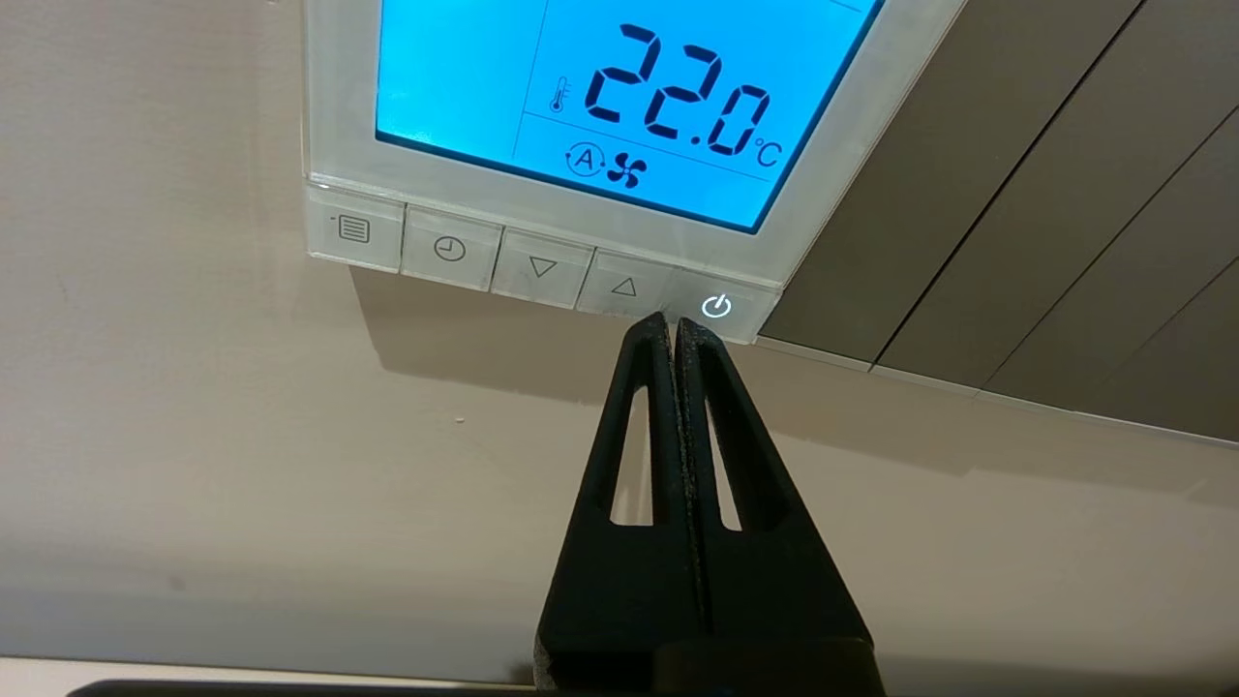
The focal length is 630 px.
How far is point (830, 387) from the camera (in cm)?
16.4
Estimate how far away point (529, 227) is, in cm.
10.8
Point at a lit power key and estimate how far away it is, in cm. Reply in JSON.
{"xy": [715, 306], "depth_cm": 12.2}
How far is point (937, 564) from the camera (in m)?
0.237
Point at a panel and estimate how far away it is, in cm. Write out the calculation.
Position in the image: (339, 116)
Endpoints: (305, 171), (855, 171)
Span in pixels = 855 - 305 = 550 px
Physical span ≈ 8.9 cm
Depth = focal length × physical span / span in pixels = 630 × 8.9 / 550 = 10.2 cm
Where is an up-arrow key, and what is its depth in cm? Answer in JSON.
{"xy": [623, 287], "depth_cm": 11.8}
